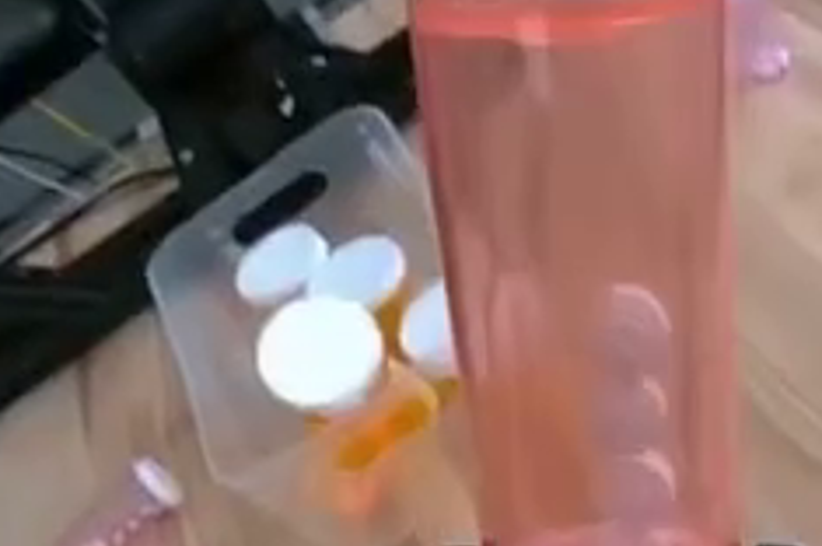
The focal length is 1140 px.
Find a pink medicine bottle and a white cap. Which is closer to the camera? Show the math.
Pink medicine bottle: pixel (564, 40), depth ≈ 8.8 cm
White cap: pixel (316, 337), depth ≈ 42.3 cm
Depths: 8.8 < 42.3
Answer: pink medicine bottle
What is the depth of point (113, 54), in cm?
60.2
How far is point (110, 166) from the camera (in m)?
0.83
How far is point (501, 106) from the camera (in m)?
0.09
